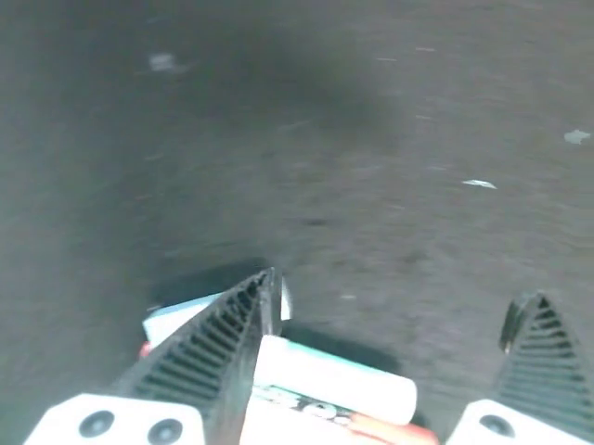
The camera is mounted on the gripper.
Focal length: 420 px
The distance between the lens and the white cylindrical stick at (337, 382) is 7.4 inches.
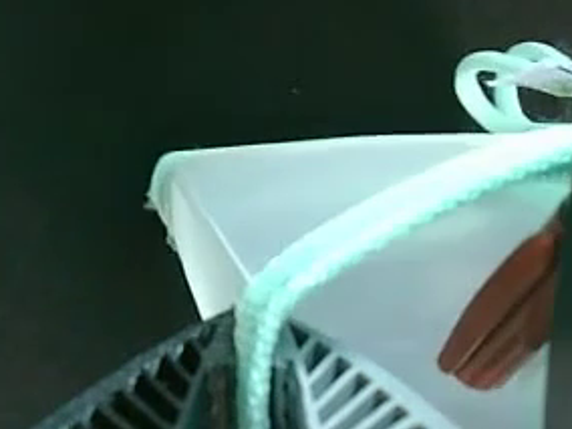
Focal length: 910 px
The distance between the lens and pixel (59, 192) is 11.7 inches.
